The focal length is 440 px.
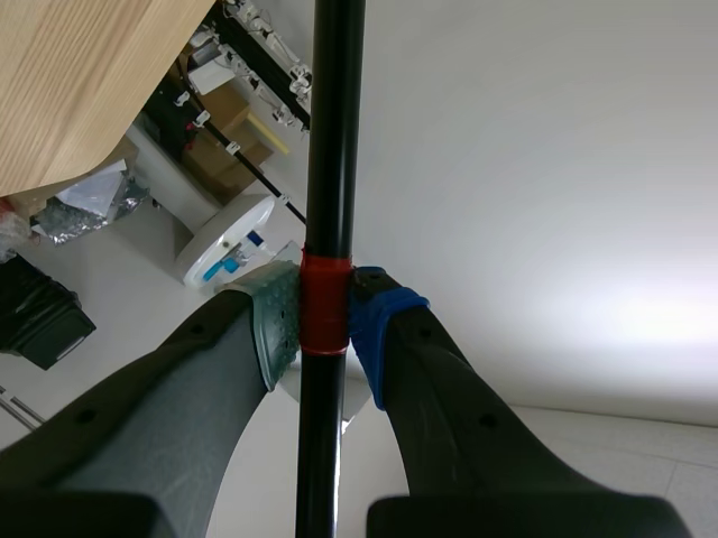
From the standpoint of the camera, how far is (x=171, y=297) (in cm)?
219.7

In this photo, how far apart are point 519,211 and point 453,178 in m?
0.28

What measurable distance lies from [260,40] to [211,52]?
1.196ft

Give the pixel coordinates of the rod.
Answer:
[333,135]

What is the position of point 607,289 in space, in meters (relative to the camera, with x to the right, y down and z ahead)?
(0.876, 0.085, 1.580)

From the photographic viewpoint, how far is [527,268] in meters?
1.77

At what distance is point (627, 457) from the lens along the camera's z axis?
72.09 inches

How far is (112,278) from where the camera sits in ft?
6.84

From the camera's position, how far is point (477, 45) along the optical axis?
1.27 m

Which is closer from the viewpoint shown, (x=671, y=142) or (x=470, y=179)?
(x=671, y=142)

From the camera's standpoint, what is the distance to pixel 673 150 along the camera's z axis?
1.14 metres

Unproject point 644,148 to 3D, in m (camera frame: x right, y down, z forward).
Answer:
(0.756, -0.320, 1.176)

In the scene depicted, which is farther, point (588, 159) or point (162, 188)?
point (162, 188)

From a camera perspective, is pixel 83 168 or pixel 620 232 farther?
pixel 620 232

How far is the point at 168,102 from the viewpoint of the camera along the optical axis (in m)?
1.88

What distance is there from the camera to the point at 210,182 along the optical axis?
224.1 centimetres

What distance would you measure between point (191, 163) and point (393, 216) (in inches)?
41.89

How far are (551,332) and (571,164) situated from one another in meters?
0.88
